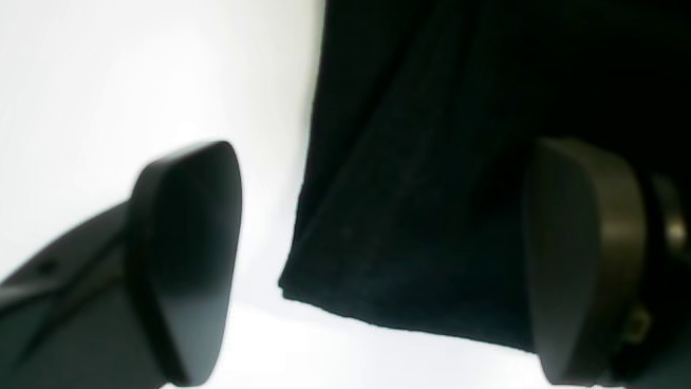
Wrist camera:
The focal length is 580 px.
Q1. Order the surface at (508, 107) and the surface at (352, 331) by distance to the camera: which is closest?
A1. surface at (508, 107)

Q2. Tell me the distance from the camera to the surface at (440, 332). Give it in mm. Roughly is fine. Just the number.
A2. 131

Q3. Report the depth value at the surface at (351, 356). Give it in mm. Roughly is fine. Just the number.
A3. 144

